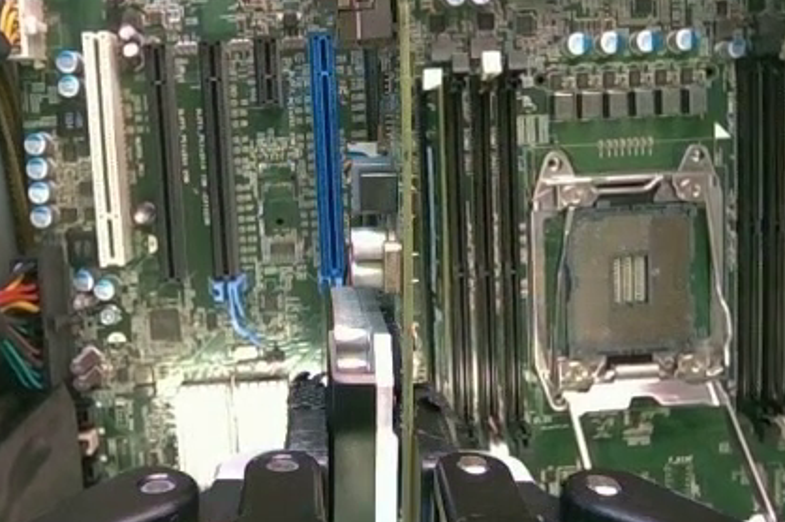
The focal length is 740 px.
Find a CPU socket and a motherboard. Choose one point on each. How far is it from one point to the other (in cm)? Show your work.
CPU socket: pixel (631, 310), depth ≈ 29.0 cm
Motherboard: pixel (626, 153), depth ≈ 28.6 cm
Gap in the image plane ≈ 6.2 cm
Depth gap = 29.0 - 28.6 = 0.4 cm
Total distance = sqrt(gap in the image plane^2 + depth gap^2) = sqrt(6.2^2 + 0.4^2) = 6.2 cm
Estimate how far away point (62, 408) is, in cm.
25.7
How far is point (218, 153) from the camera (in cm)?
28.3
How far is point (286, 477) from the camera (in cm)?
10.4
